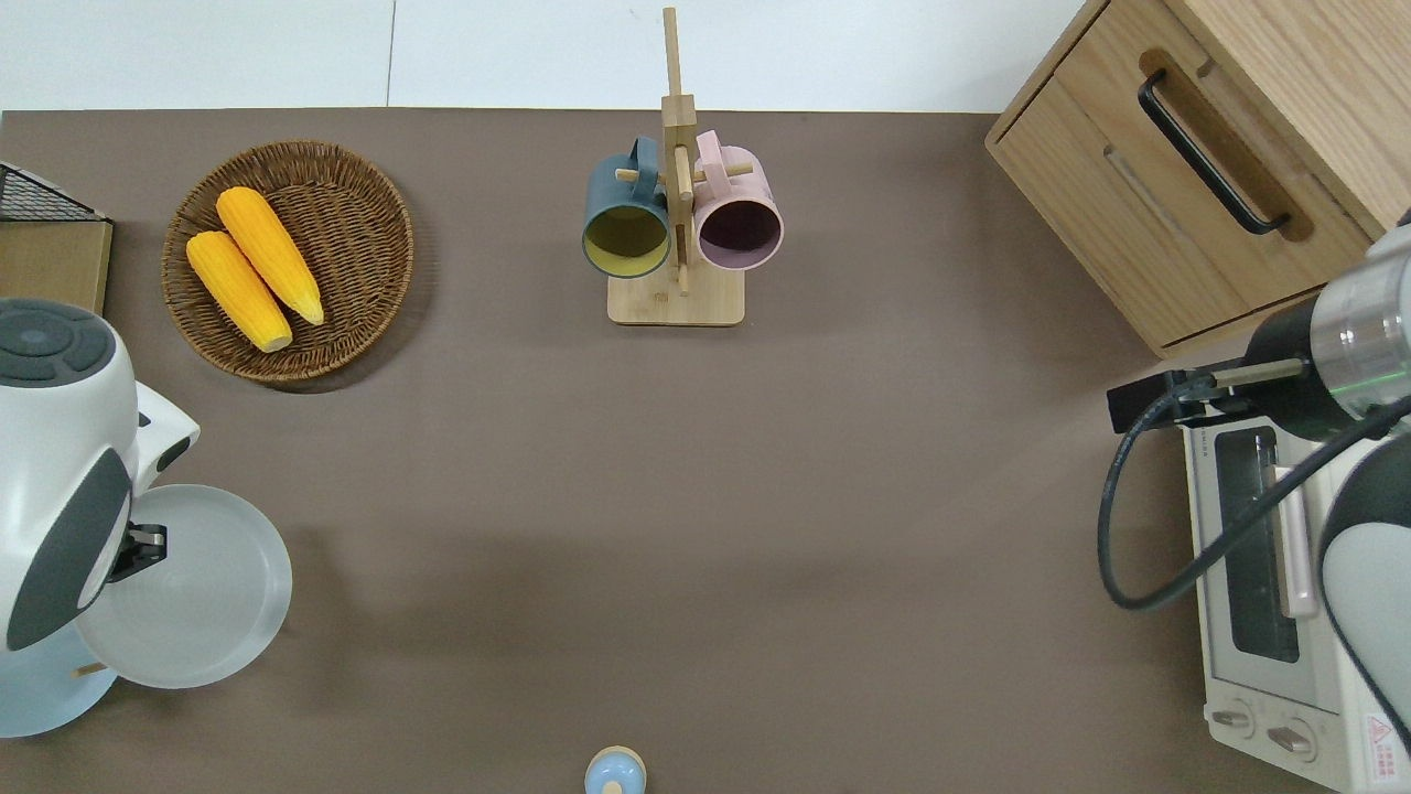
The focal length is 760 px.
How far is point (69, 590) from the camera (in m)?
0.39
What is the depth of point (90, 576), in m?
0.41
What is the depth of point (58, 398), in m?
0.39
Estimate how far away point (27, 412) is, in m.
0.38
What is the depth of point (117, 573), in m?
0.61
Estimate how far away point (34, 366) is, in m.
0.38
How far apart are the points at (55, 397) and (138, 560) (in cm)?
27.7
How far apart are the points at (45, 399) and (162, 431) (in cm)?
16.8
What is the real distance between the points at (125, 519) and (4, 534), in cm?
7.4
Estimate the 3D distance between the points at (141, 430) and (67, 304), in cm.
14.1
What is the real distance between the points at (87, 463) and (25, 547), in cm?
5.3
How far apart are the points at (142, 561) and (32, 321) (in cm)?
28.4
